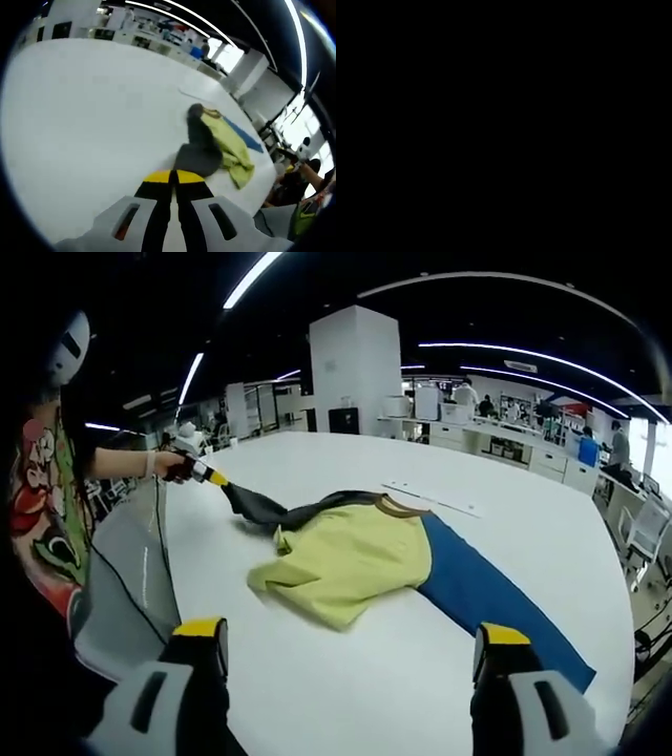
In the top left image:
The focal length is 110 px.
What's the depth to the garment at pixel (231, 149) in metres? 0.315 metres
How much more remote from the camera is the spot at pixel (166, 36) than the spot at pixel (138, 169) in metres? 4.138 metres
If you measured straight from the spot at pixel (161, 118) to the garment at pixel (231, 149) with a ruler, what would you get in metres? 0.241 metres
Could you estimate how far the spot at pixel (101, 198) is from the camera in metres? 0.119 metres
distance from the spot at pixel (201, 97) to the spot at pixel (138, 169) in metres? 0.485 metres
